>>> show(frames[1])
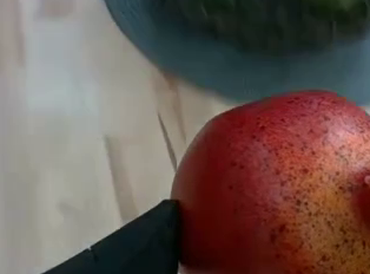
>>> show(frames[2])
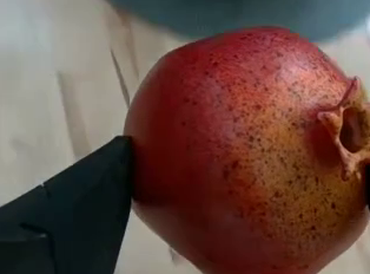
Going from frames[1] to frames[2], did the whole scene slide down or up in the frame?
up
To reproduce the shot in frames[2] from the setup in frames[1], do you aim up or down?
down
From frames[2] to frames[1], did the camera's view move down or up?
up
